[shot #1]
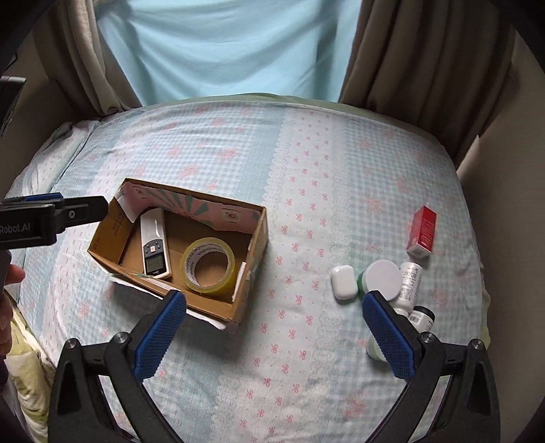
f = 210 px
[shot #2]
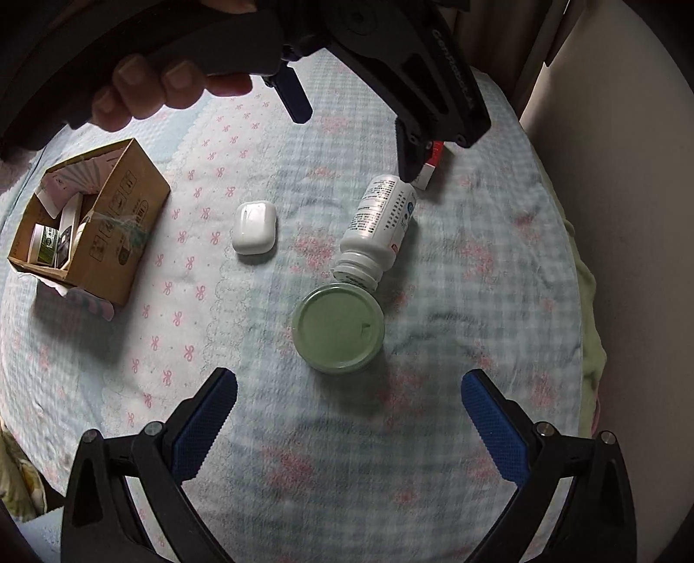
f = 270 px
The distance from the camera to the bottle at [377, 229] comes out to 21.2 centimeters.
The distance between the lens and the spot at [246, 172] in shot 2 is 28.0 centimeters.
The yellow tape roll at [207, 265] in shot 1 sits 37.2 centimeters from the camera.
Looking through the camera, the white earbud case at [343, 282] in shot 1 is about 33.6 centimeters away.
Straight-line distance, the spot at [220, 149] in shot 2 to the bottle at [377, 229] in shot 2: 25.8 centimeters.
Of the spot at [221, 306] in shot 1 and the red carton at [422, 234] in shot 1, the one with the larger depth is the red carton at [422, 234] in shot 1.
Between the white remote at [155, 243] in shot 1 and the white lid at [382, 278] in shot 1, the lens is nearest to the white lid.
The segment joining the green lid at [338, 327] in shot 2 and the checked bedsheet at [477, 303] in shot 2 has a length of 14.0 centimeters.
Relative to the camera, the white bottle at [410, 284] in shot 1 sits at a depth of 29.6 centimeters.
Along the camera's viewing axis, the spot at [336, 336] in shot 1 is 31.1 centimeters out.
